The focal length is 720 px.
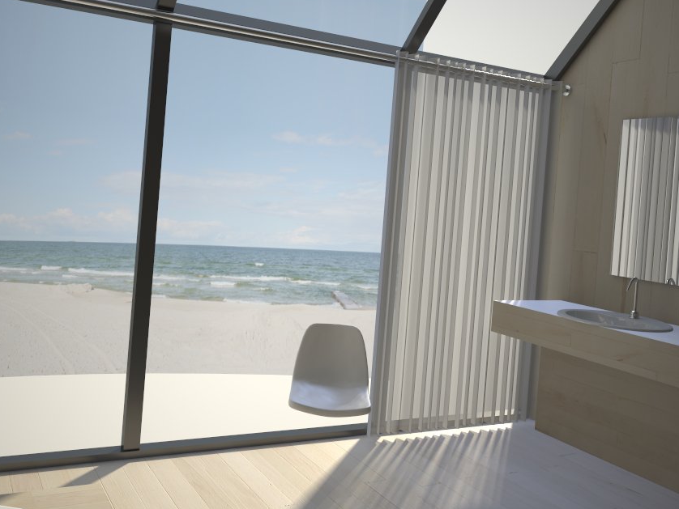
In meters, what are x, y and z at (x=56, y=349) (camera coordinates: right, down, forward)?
(-5.13, 1.71, 13.02)

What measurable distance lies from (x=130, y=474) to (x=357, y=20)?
12299 mm

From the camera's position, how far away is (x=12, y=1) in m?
12.0

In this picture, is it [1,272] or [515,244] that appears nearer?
[515,244]

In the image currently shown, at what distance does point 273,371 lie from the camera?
1441 centimetres

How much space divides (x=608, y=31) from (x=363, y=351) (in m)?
2.36

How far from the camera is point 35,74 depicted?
12304mm

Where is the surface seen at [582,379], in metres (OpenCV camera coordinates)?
(1.35, 0.69, 4.11)

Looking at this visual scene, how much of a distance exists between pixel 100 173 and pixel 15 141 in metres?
1.54

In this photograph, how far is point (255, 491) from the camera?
318cm

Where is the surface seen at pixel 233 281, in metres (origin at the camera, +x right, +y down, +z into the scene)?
(-2.06, 0.52, 14.03)

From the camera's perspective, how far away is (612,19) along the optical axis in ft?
13.4

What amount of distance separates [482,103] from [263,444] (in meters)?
2.21

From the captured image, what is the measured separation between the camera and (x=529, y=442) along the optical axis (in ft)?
13.7

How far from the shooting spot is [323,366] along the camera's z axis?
353cm

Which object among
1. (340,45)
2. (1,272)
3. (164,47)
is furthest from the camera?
(1,272)

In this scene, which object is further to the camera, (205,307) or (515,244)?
(205,307)

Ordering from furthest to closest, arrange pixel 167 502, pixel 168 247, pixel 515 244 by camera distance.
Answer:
pixel 168 247, pixel 515 244, pixel 167 502

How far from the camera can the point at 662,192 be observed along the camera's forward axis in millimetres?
3792

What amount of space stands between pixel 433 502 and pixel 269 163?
11262mm

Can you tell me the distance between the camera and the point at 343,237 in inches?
569

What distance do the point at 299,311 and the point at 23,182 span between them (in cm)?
569
